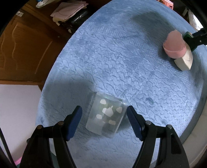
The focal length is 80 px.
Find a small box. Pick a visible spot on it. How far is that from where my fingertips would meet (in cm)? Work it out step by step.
Where the fingertips would meet: at (103, 107), depth ≈ 13.1 cm
Small box: at (106, 115), depth ≈ 12.6 cm
Ahead = object depth − fingertip depth = 12.6 − 13.1 = -0.5 cm
Right of the fingertips ≈ 0.5 cm
Down from the fingertips ≈ 1.3 cm
Distance = √(ahead² + right² + down²) = √((-0.5)² + 0.5² + 1.3²) = 1.5 cm
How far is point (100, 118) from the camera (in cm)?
12.8
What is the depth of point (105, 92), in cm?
12.6
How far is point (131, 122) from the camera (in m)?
0.093
